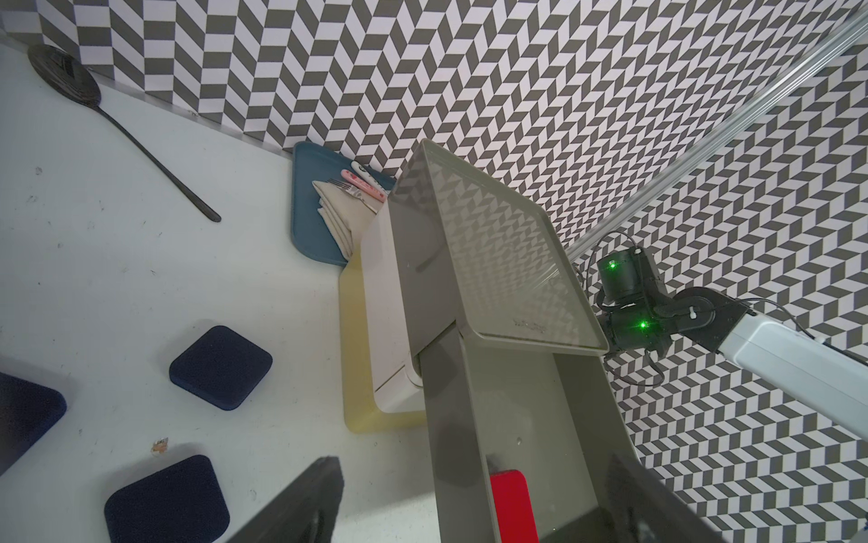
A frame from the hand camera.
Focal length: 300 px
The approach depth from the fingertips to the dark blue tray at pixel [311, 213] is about 0.357 meters.
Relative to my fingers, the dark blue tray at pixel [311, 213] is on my left.
